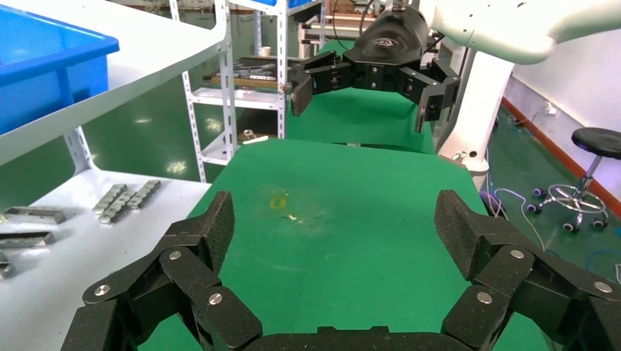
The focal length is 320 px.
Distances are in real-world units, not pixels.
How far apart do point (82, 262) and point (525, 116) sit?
332.9 cm

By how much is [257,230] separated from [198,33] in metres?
0.404

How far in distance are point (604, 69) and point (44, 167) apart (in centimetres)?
375.7

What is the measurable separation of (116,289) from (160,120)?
284.3cm

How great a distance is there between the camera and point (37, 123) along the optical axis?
0.294 metres

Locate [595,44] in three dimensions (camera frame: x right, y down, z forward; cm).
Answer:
(198.3, -94.4, 220.6)

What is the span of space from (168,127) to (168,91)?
2.707ft

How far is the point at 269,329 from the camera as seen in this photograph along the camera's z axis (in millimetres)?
417

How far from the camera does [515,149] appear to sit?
2.532 metres

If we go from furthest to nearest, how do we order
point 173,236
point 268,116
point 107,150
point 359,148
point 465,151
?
point 268,116
point 107,150
point 465,151
point 359,148
point 173,236

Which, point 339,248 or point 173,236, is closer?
point 173,236

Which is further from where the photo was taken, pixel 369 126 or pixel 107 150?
pixel 107 150

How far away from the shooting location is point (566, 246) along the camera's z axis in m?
1.701

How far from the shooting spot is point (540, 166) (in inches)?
92.08

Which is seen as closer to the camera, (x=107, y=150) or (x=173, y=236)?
(x=173, y=236)

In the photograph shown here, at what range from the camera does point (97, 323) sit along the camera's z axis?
0.267ft

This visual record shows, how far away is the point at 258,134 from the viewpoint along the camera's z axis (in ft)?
8.113

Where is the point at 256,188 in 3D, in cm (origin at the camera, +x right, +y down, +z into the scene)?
(-11.4, 1.9, 66.7)

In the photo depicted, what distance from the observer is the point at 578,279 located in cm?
9.4

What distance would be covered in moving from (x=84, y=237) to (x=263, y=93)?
918 mm

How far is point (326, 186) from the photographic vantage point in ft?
2.249

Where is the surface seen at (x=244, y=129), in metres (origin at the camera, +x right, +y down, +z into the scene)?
(-0.533, -0.401, 2.536)

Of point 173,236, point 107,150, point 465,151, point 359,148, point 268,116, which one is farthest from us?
point 268,116
